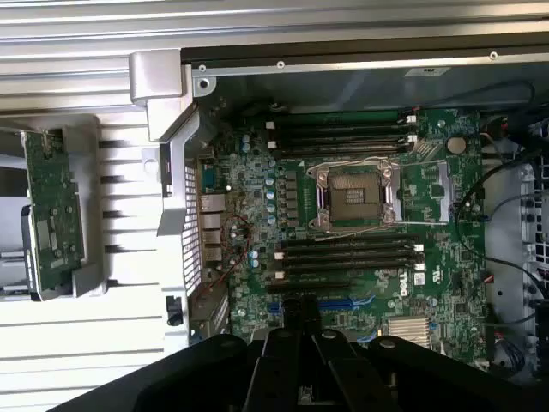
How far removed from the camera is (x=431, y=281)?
37.0 centimetres

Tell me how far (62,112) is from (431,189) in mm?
421

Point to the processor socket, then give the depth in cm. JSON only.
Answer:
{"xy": [353, 196], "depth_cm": 36.5}

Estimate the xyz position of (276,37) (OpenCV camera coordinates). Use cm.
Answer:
(0.3, -19.1, 37.3)

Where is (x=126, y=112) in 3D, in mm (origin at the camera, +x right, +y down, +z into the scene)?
(-166, -110, 379)

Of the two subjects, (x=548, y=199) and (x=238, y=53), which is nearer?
(x=238, y=53)

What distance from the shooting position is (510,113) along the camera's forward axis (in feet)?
1.168

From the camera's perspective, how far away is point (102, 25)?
0.375 metres

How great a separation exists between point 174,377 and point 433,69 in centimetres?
26.4

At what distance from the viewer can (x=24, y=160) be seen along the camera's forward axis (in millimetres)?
372

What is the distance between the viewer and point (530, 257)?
36.0 cm

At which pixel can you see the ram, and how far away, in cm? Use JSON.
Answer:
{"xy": [51, 209], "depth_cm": 32.1}

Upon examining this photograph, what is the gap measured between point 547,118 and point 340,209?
0.220m

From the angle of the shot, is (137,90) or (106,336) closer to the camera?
(137,90)

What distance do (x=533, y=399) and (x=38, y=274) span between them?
14.07 inches

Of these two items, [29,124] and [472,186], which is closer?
[472,186]

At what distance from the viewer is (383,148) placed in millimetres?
362

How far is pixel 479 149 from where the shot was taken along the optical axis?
1.200ft

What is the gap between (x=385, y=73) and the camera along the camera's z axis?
0.251 m
